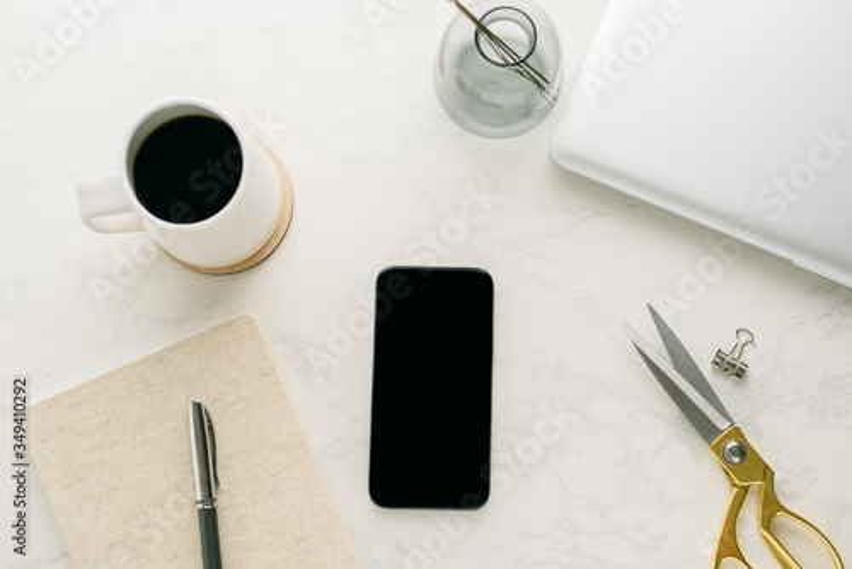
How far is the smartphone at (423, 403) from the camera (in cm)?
61.7
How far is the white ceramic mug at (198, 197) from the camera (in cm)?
52.0
